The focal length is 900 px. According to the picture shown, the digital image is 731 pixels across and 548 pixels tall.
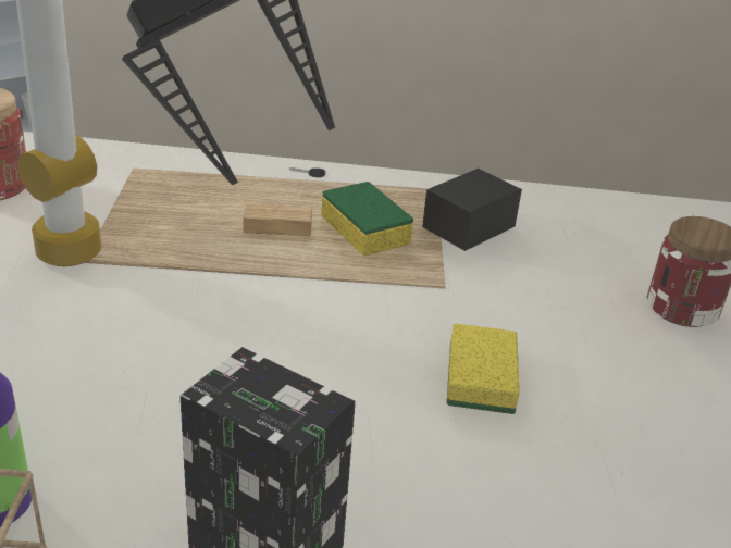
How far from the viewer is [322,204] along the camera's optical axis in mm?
1053

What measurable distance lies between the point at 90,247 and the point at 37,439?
0.27 m

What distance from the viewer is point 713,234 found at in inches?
35.65

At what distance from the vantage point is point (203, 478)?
578 millimetres

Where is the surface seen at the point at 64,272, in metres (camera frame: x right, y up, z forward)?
(-0.315, 0.002, 0.937)

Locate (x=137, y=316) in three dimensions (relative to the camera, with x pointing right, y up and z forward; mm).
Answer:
(-224, -42, 882)

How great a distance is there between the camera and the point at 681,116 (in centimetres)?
145.5

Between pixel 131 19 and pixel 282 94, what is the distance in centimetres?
81.5

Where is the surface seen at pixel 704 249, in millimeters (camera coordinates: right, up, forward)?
(327, 24, 882)

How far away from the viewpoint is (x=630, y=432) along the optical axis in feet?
2.60

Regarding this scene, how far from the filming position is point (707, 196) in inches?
60.07

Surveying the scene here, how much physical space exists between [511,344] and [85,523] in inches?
16.04

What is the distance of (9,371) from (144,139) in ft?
2.72

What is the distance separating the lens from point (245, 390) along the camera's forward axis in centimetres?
55.7

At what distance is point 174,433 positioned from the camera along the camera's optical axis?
0.75 metres

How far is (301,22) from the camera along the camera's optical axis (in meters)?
0.72
